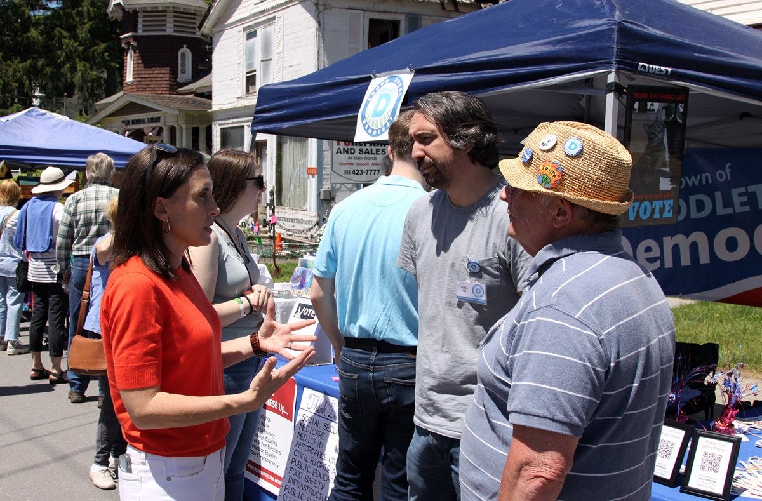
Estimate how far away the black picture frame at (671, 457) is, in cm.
226.6
